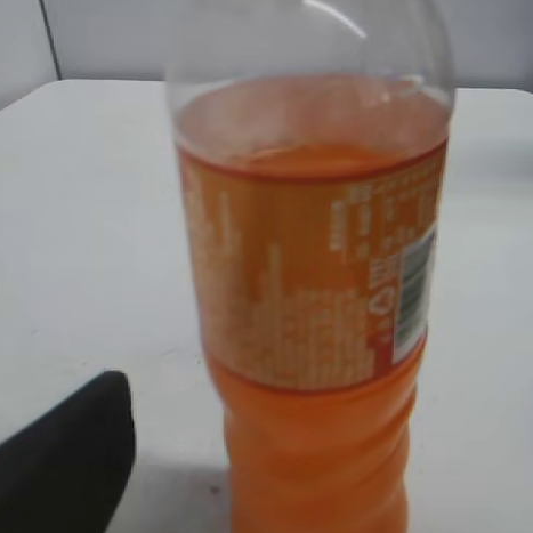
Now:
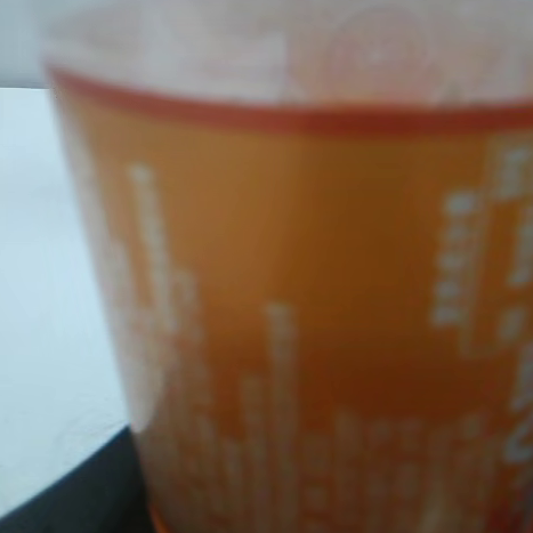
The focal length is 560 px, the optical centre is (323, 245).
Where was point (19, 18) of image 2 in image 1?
[93, 20]
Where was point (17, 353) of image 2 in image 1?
[106, 299]
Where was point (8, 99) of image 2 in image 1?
[84, 92]
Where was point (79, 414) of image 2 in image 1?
[153, 343]
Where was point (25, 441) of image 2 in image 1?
[116, 359]
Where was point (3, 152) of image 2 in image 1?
[84, 139]
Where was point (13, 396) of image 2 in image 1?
[105, 329]
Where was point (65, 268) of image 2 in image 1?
[139, 236]
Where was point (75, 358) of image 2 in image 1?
[149, 304]
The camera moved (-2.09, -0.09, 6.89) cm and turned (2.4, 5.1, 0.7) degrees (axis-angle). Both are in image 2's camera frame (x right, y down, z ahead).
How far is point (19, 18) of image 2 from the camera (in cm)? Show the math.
Same point in image 1: (93, 20)
Lens distortion: small
With the camera's turn undone = (93, 20) rotated by (-2.4, -5.1, -0.7) degrees = (34, 41)
Disparity in y = 41 - 18 = 23 px
Pixels from centre = 41 - 245 = -204 px
Depth = (focal length * move down - pixels from centre * move ahead) / disparity = (560 * (-0.09) - (-204) * 6.89) / 23 = (-50.4 - (-1405.56)) / 23 = 1355.16 / 23 = 58.9 cm
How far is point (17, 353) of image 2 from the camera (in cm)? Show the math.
Same point in image 1: (106, 299)
Lens distortion: small
With the camera's turn undone = (106, 299) rotated by (-2.4, -5.1, -0.7) degrees = (46, 329)
Disparity in x = 46 - 17 = 29 px
Pixels from centre = 46 - 323 = -277 px
Depth = (focal length * move right - pixels from centre * move ahead) / disparity = (560 * (-2.09) - (-277) * 6.89) / 29 = (-1170.4 - (-1908.53)) / 29 = 738.13 / 29 = 25.5 cm
